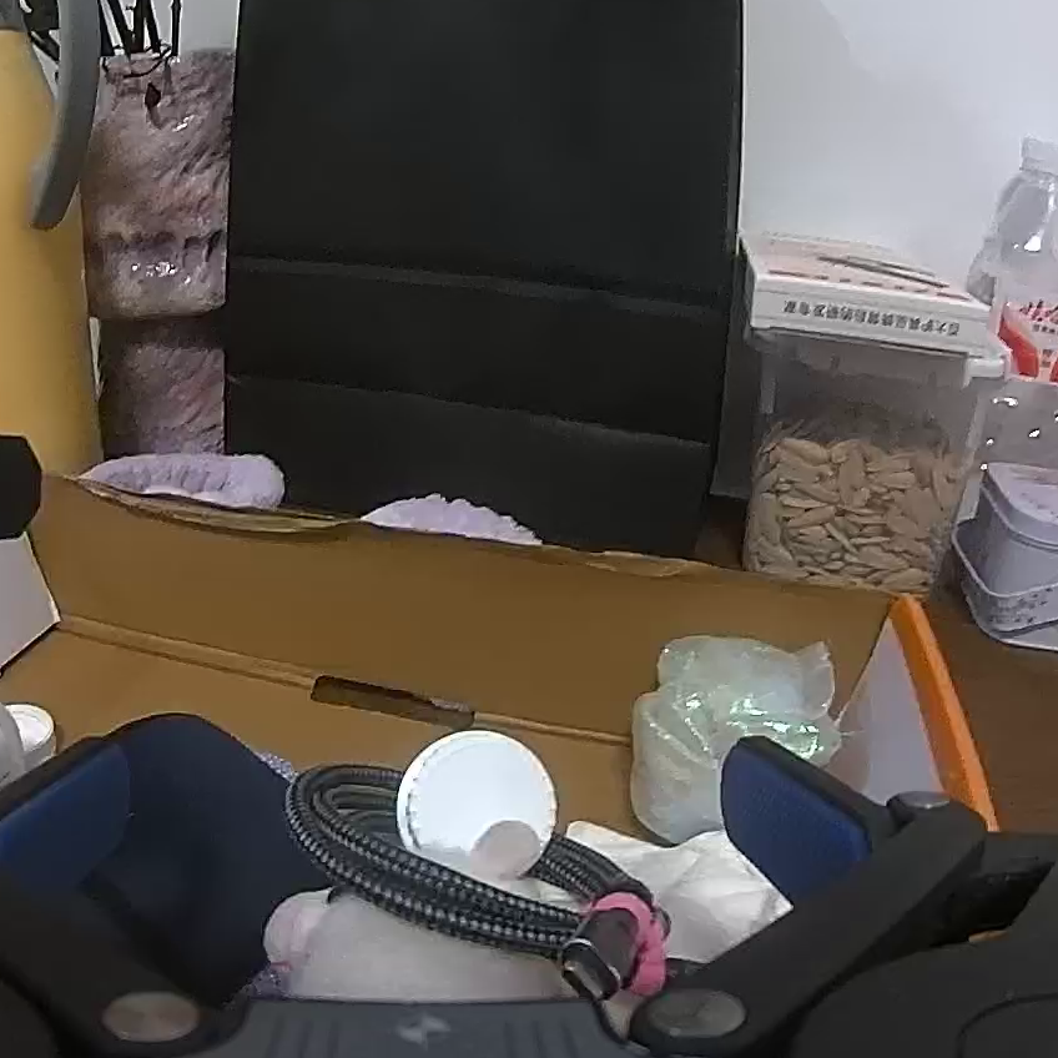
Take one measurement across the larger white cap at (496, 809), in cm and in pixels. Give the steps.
Real span ≈ 3.7 cm
Edges: (406, 771), (553, 833)
Span in pixels = sqrt((553 - 406)^2 + (833 - 771)^2) = 160 px
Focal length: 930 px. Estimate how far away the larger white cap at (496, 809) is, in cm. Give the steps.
Depth = focal length * real span / span in pixels = 930 * 3.7 / 160 = 21.5 cm
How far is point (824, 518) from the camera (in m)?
0.39
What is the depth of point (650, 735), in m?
0.25
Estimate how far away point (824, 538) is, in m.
0.40
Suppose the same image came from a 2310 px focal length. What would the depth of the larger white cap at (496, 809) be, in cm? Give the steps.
Depth = focal length * real span / span in pixels = 2310 * 3.7 / 160 = 53.4 cm
